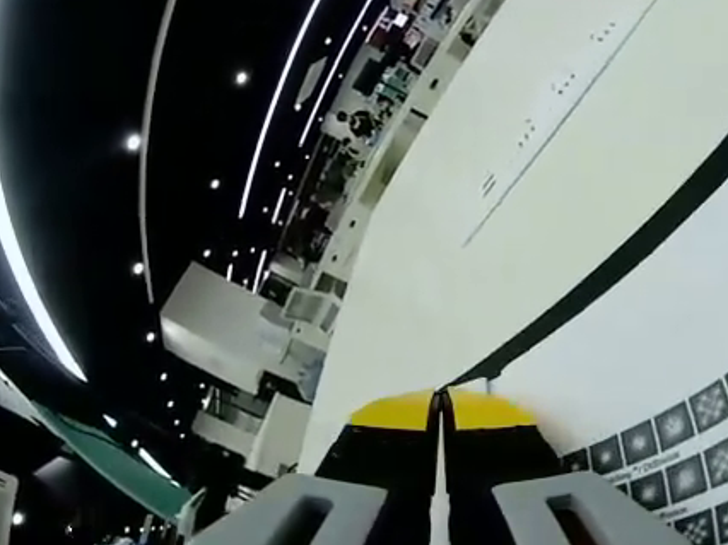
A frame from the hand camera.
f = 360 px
Distance (the white desk seen at column 643, row 7, the folder seen at column 675, row 212): 12.9 cm
the folder seen at column 675, row 212 camera depth: 6.8 cm
estimated depth of the white desk seen at column 643, row 7: 10.0 cm
estimated depth of the power strip seen at column 593, row 57: 13.8 cm
the surface at column 240, row 349 camera range: 406.8 cm
the surface at column 349, row 308 camera range: 59.0 cm
nearest pick (the surface at column 528, row 472, the surface at column 170, row 28): The surface at column 528, row 472
